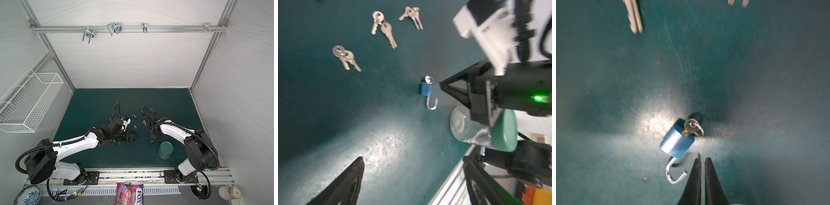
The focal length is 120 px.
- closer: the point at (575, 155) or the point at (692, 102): The point at (692, 102).
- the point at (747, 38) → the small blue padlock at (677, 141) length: 0.106 m.
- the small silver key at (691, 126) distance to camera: 0.111 m.
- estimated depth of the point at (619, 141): 0.127 m.
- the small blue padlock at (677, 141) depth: 0.111 m.
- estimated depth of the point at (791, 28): 0.088 m.
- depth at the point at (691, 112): 0.114 m.
